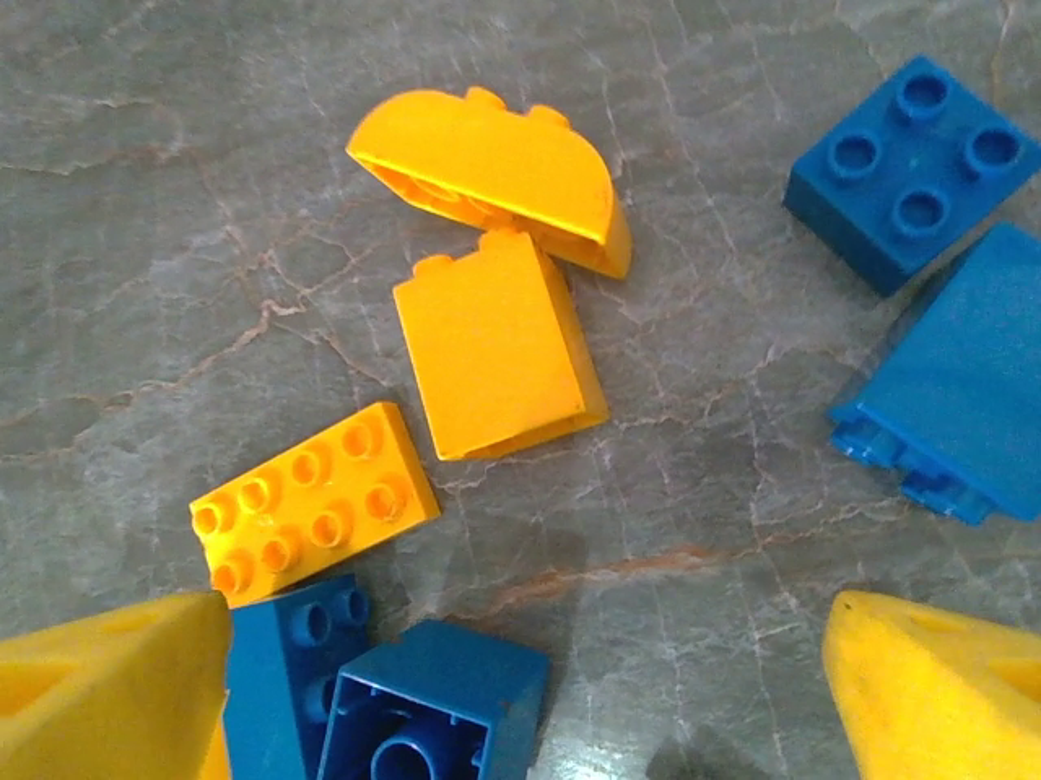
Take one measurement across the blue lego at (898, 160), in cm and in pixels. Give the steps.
Physical size ≈ 3.1 cm
Endpoints: (854, 111), (964, 233)
Size in pixels = √((964 - 854)² + (233 - 111)²) = 164 px
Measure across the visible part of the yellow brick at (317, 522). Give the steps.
Physical size ≈ 3.2 cm
Endpoints: (284, 452), (337, 563)
Size in pixels = √((337 - 284)² + (563 - 452)²) = 123 px
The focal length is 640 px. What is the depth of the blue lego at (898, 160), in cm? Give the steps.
Distance from the camera = focal length · physical size / size in pixels = 640 · 3.1 / 164 = 12.1 cm
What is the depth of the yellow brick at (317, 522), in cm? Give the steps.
Distance from the camera = focal length · physical size / size in pixels = 640 · 3.2 / 123 = 16.7 cm
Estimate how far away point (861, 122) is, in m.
0.123
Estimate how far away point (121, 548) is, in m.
0.188
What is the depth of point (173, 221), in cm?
19.5
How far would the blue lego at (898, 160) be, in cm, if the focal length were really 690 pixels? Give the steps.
Distance from the camera = focal length · physical size / size in pixels = 690 · 3.1 / 164 = 13.0 cm
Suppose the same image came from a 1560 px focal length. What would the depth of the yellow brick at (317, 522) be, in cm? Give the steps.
Distance from the camera = focal length · physical size / size in pixels = 1560 · 3.2 / 123 = 40.6 cm
